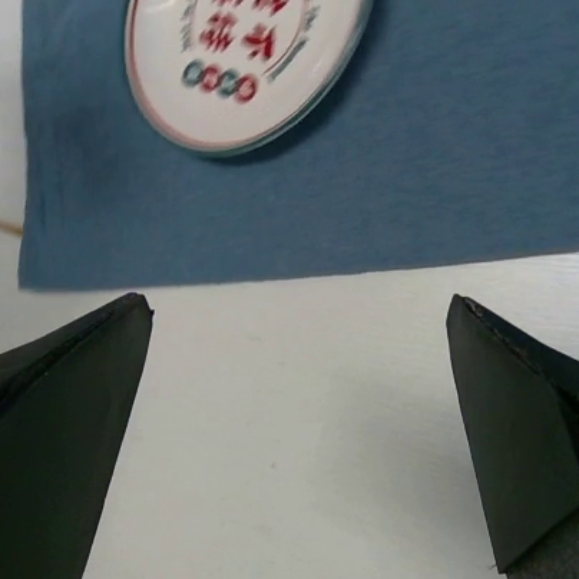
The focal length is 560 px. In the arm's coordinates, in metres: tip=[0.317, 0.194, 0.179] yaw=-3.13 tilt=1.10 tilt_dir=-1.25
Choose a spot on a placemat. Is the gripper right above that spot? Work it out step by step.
Placemat: pixel (500, 121)
Where the gripper would land: (471, 315)
Offset right in the image ≈ 0.019 m
Offset up in the image ≈ 0.099 m
Image right, in the arm's axes = (cos(yaw), sin(yaw)) = (cos(-3.13), sin(-3.13)) = (-1.000, -0.012)
Image up, in the arm's axes = (-sin(yaw), cos(yaw)) = (0.012, -1.000)
Move = offset right * image right + offset up * image up = 0.019 * (-1.000, -0.012) + 0.099 * (0.012, -1.000) = (-0.018, -0.099) m
Goal = tip + move = (0.317, 0.194) + (-0.018, -0.099) = (0.299, 0.095) m
Length of the move = sqrt((-0.018)^2 + (-0.099)^2) = 0.101 m
Lined up (within 0.02 m)? 0.101 >= 0.02, so no
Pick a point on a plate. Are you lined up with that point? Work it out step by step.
Plate: pixel (250, 2)
Where the gripper would land: (471, 315)
Offset right in the image ≈ -0.137 m
Offset up in the image ≈ 0.206 m
Image right, in the arm's axes = (cos(yaw), sin(yaw)) = (cos(-3.13), sin(-3.13)) = (-1.000, -0.012)
Image up, in the arm's axes = (-sin(yaw), cos(yaw)) = (0.012, -1.000)
Move = offset right * image right + offset up * image up = -0.137 * (-1.000, -0.012) + 0.206 * (0.012, -1.000) = (0.139, -0.204) m
Goal = tip + move = (0.317, 0.194) + (0.139, -0.204) = (0.456, -0.010) m
Length of the move = sqrt(0.139^2 + (-0.204)^2) = 0.247 m
Lined up (within 0.02 m)? 0.247 >= 0.02, so no
